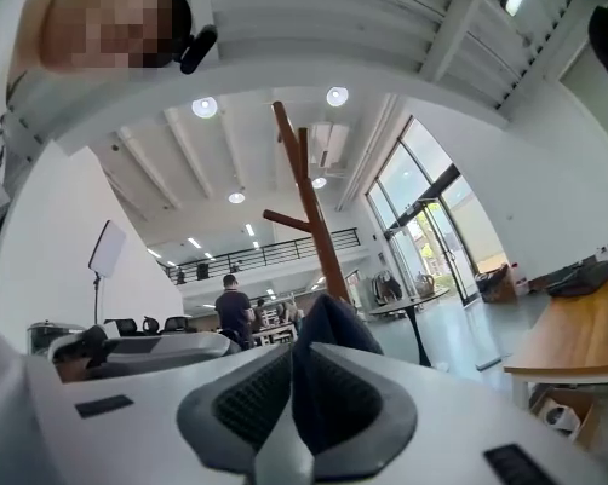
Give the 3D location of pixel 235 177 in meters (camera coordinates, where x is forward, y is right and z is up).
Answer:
(5.896, -2.324, 2.270)

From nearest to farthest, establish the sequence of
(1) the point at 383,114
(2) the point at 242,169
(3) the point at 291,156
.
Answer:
(3) the point at 291,156 → (1) the point at 383,114 → (2) the point at 242,169

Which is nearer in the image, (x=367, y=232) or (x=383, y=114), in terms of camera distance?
(x=383, y=114)

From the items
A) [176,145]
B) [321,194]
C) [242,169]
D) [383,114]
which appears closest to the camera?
[383,114]

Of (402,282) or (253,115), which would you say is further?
(402,282)

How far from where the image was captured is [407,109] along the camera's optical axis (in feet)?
10.796

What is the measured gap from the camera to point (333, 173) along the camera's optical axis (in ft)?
19.117

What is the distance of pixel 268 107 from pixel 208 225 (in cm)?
428.2

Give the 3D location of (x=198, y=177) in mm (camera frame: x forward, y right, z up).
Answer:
(5364, -3458, 2204)

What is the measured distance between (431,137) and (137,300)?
6498 mm

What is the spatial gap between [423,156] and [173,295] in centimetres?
676.9

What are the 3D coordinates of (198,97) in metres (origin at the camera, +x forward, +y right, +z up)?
(1.034, -0.758, 1.082)

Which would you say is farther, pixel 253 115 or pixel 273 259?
pixel 273 259

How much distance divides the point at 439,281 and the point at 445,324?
1.765 meters

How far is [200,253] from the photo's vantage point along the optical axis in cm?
635.6

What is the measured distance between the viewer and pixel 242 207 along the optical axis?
648.8cm

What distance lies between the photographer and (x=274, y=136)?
483.2 centimetres

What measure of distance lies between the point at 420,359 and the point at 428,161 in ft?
13.337

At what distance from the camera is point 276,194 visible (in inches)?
271.46

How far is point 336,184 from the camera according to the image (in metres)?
6.433

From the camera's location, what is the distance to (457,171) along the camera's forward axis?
2936 millimetres

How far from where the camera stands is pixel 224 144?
15.678 feet

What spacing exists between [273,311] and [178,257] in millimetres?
4558
